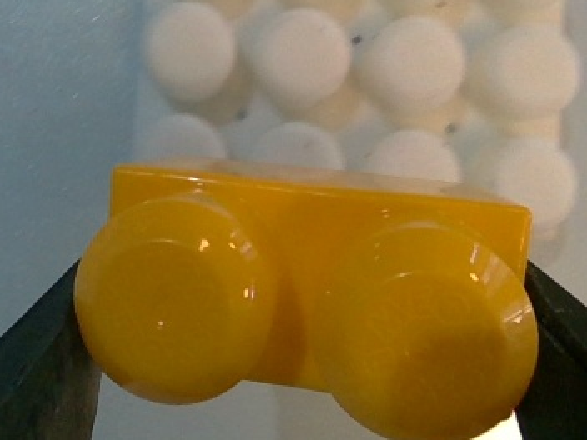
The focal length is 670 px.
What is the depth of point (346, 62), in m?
0.17
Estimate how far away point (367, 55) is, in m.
0.18
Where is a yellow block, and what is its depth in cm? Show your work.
Pixel: (371, 290)
Endpoints: (82, 264), (536, 329)
Apparent size = sqrt((536 - 82)**2 + (329 - 264)**2) = 459 px
True size ~ 5.5 cm
Distance = focal length * true size / apparent size = 670 * 5.5 / 459 = 8.0 cm
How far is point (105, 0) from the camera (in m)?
0.21
